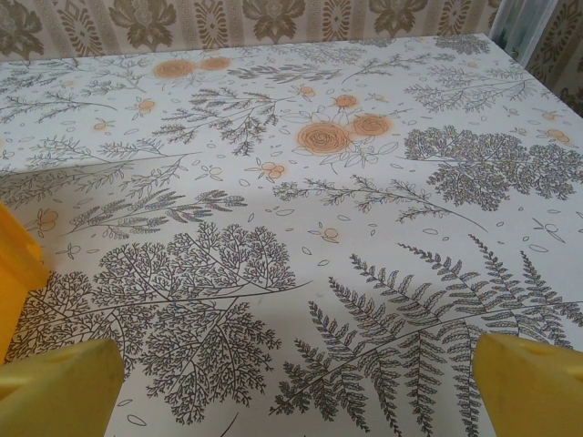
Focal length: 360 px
How far off is pixel <17, 332> from whoever took this picture, in centimetres? Leave out the unit.
17.1

Based on this photo, what's the distance between pixel <151, 128> and pixel <392, 164>, in centimetres? Leave out the unit.
18.8

Would you say pixel <445, 59> is behind pixel <11, 312>, depth-wise, from the camera's view? (yes/no)
Yes.

Check if pixel <151, 128> is closer to camera than pixel <391, 59>. (yes/no)
Yes.

Measure the straight-line distance from pixel <11, 312> to pixel <445, 59>. (Unit: centimetres) Leave out the unit.
40.3

Give me the depth of pixel <392, 164>. (Unit: centimetres) Leave out the unit.
25.1

Now find how far pixel <391, 59> is from pixel <360, 215>. (Unit: centimetres) Leave out the unit.
21.9

